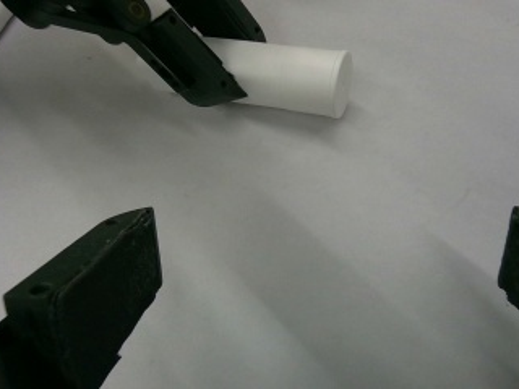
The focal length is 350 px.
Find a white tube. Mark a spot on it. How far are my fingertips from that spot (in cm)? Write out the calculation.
Where the fingertips would meet: pixel (324, 214), depth ~ 11.2 cm
White tube: pixel (295, 78), depth ~ 13.3 cm
Forward = object depth - fingertip depth = 13.3 - 11.2 = 2.1 cm
Right of the fingertips ~ -0.9 cm
Down from the fingertips ~ -5.0 cm
Total distance = sqrt(forward**2 + right**2 + down**2) = sqrt(2.1**2 + (-0.9)**2 + (-5.0)**2) = 5.5 cm
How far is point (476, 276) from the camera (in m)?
0.11
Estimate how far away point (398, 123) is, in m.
0.14
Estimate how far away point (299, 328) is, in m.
0.12
